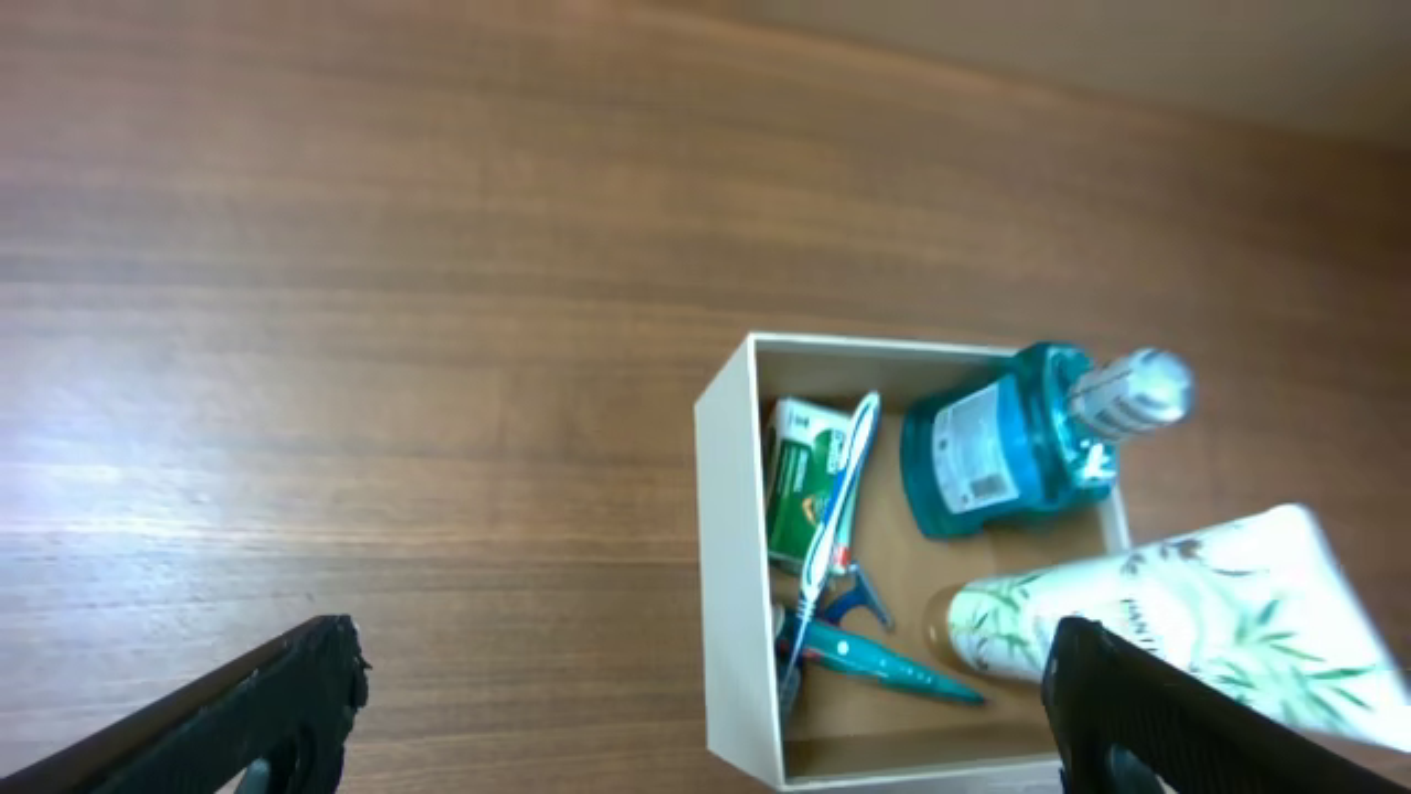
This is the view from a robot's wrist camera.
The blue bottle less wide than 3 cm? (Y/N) N.
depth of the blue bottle Around 33.7 cm.
